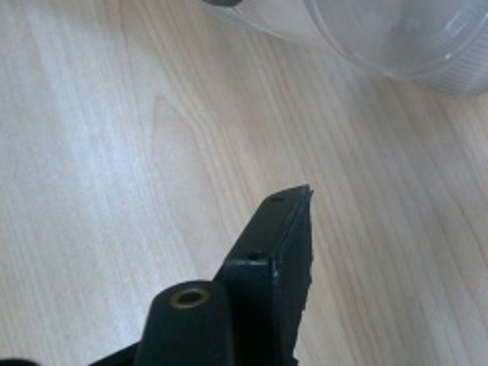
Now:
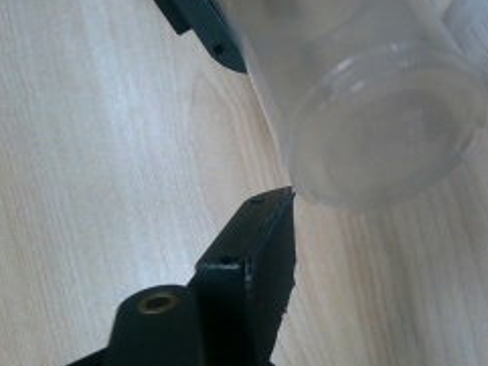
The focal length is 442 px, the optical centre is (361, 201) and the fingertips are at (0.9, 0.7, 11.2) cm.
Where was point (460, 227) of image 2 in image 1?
[433, 222]
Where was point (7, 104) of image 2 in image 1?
out of view
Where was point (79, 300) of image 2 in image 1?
[47, 335]
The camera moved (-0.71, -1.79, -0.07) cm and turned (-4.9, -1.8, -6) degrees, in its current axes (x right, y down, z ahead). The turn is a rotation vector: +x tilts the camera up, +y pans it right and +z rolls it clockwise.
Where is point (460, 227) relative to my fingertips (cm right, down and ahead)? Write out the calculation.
In image 1: (433, 222)
Lens distortion: small
Without the rotation = (433, 222) rotated by (4.9, 1.8, 6) degrees = (447, 192)
Shift in y = 192 - 227 = -35 px
Pixels from centre = 192 - 201 = -9 px
Depth = (focal length * move down - pixels from centre * move ahead) / shift = (442 * (-1.79) - (-9) * (-0.07)) / (-35) = (-791.18 - 0.63) / (-35) = -791.81 / (-35) = 22.6 cm
Right of the camera = (x - centre x) * depth / focal length = (460 - 361) * 22.6 / 442 = 5.1 cm
Down from the camera = (y - centre y) * depth / focal length = (227 - 201) * 22.6 / 442 = 1.3 cm
Offset = (right, down, depth) - fingertips = (5.1, 1.3, 22.6) - (0.9, 0.7, 11.2) = (4.2, 0.6, 11.4) cm
Between the fingers? no
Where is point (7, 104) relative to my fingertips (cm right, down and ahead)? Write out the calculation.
In image 1: out of view, so can't triangulate
Estimated depth: about 20.7 cm
Right of the camera: about -16.8 cm
Down from the camera: about -4.6 cm
Offset = (right, down, depth) - fingertips = (-16.8, -4.6, 20.7) - (0.9, 0.7, 11.2) = (-17.7, -5.3, 9.5) cm
Between the fingers? no
